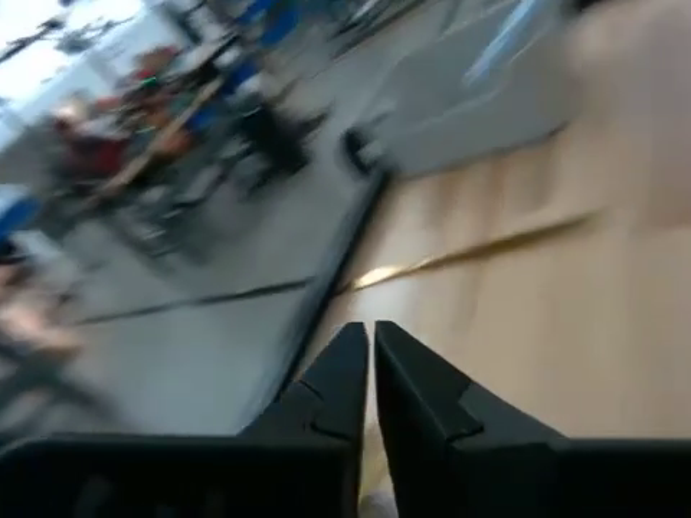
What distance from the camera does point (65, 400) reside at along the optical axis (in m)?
2.867

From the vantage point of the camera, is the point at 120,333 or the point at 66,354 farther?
the point at 66,354

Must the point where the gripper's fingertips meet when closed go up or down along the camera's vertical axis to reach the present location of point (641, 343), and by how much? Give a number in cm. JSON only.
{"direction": "down", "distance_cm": 2.2}

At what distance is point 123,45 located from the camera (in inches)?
157.17

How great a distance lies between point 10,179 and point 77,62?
1131 millimetres

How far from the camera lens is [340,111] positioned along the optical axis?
154.52 inches

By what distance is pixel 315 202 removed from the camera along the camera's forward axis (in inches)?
121.55

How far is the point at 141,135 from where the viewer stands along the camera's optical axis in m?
3.741

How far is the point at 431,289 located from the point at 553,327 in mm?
106

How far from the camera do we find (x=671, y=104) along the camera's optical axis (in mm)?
344

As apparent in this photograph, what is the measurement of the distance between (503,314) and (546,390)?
2.53 inches

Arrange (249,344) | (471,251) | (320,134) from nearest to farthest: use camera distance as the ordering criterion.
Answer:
(471,251) → (249,344) → (320,134)

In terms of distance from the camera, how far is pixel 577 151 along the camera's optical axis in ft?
1.215

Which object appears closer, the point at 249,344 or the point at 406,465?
the point at 406,465

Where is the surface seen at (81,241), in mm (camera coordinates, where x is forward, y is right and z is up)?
(4033, -2336, 159)

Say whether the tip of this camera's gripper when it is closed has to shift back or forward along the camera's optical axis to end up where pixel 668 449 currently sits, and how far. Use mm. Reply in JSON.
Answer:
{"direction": "back", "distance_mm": 74}

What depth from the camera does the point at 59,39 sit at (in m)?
3.799

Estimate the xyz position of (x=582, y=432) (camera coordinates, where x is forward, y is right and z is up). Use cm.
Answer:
(22.3, 11.2, -8.2)

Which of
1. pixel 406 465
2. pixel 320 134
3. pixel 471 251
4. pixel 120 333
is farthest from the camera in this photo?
pixel 320 134

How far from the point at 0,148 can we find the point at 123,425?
8.901 ft

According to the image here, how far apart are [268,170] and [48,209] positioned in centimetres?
193.2

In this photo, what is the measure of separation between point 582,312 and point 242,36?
16.285 ft

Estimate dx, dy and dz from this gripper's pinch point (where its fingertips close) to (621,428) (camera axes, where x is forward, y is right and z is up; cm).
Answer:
(10.4, 11.9, -5.7)

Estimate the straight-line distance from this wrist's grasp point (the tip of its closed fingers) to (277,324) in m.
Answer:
2.229

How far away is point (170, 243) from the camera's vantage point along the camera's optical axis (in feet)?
11.907

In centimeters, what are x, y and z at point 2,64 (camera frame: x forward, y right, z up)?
(364.3, -276.3, 157.0)

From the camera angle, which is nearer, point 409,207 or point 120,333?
point 409,207
